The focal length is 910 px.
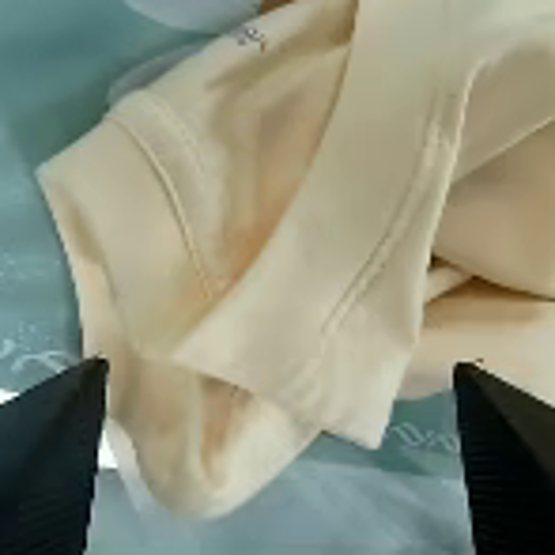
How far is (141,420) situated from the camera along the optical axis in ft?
0.819

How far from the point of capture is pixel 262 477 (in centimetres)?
25.7

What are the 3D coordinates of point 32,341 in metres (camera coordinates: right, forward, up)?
(-0.062, 0.233, -0.016)

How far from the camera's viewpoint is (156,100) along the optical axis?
8.41 inches

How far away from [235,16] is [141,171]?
0.150 ft

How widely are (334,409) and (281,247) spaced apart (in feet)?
0.141

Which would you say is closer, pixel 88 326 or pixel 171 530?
pixel 88 326

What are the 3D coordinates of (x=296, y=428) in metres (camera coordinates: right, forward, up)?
(0.005, 0.257, -0.043)

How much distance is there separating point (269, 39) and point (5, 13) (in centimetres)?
6.5

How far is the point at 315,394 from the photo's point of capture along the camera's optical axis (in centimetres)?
22.2

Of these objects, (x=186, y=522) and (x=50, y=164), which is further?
(x=186, y=522)

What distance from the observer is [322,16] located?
229 millimetres

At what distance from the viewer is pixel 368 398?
22.6 centimetres

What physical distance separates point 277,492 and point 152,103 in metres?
0.175

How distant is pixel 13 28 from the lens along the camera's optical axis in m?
0.192

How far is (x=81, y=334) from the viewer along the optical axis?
0.789 ft

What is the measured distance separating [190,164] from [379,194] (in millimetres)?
46

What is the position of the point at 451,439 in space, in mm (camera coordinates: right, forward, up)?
(75, 394, -70)

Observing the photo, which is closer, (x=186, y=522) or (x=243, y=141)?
(x=243, y=141)

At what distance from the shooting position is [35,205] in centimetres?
21.5
